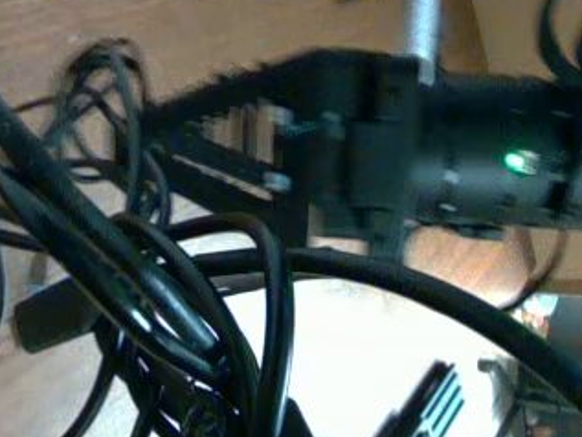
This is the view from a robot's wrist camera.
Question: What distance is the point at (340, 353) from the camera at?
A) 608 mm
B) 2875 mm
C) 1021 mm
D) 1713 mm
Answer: A) 608 mm

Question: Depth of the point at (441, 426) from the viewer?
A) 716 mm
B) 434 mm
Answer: A) 716 mm

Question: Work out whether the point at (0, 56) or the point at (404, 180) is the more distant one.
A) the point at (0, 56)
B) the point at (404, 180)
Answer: A) the point at (0, 56)

